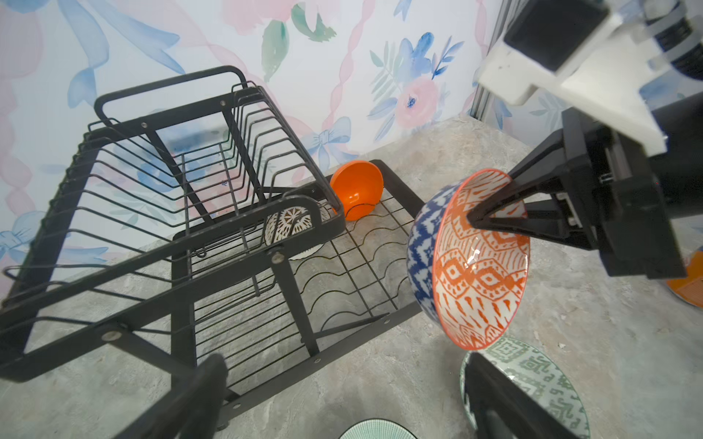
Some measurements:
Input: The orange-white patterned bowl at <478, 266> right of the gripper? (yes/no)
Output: Yes.
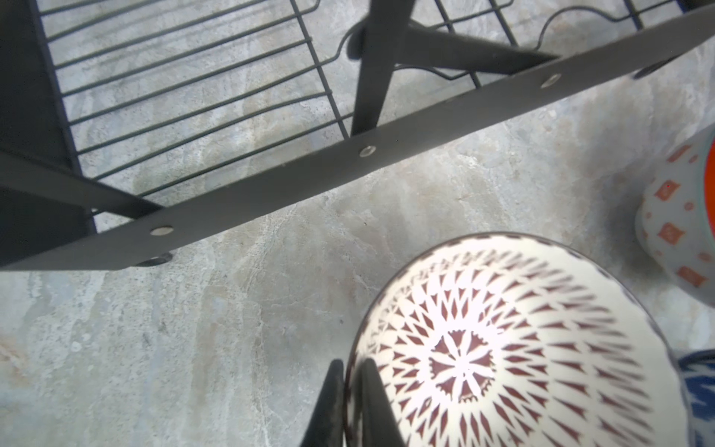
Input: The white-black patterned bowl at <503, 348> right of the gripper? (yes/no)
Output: Yes.
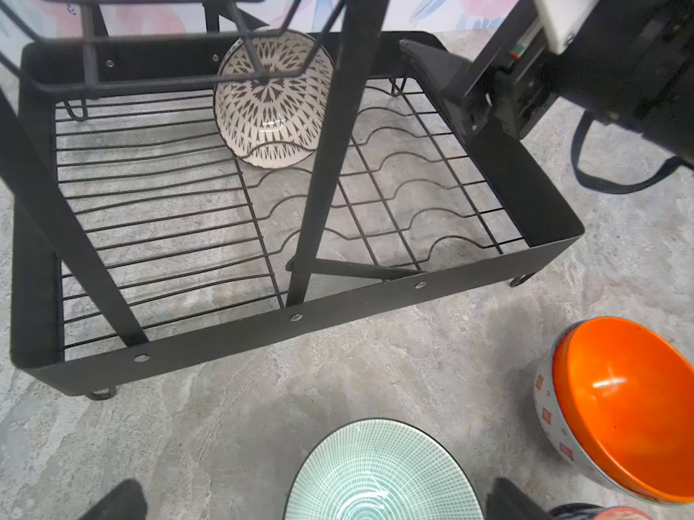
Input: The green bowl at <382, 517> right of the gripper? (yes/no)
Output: Yes.
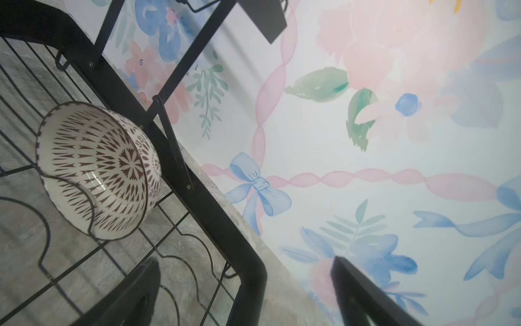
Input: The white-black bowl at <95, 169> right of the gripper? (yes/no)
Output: No.
